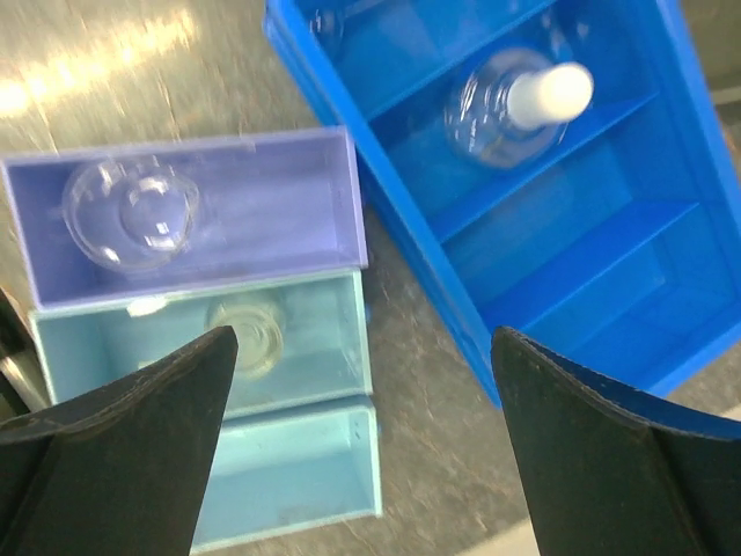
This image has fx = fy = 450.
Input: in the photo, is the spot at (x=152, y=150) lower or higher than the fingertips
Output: higher
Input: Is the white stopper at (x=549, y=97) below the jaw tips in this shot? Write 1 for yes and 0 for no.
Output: 0
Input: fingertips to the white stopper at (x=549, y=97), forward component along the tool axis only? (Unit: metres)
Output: 0.133 meters
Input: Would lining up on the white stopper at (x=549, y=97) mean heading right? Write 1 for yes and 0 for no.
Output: 1
